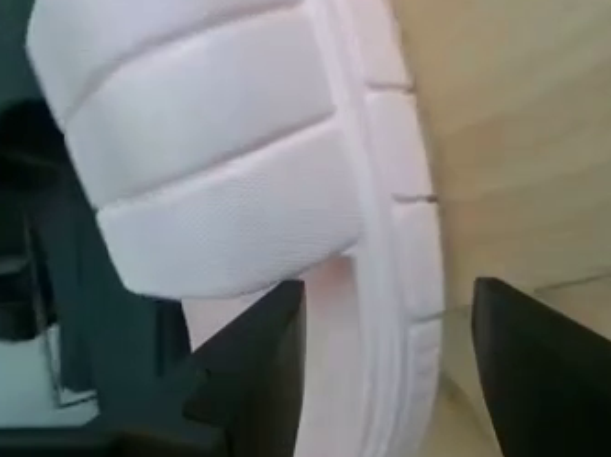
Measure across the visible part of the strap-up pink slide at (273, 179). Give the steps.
Actual span ≈ 7.6 cm
Endpoints: (101, 228), (420, 138)
Span in the image = √((420 - 101)² + (228 - 138)²) = 331 px
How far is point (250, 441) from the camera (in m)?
0.07
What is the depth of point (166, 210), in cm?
12.0
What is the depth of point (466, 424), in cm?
33.6
